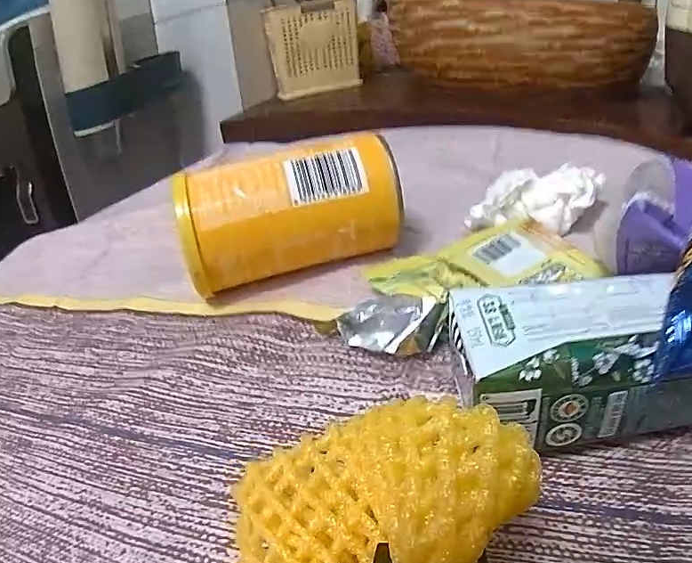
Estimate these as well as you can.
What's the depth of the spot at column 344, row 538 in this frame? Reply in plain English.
117 millimetres or so.
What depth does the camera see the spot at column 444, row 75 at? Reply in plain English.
Around 668 millimetres.
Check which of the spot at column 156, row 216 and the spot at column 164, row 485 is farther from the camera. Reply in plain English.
the spot at column 156, row 216
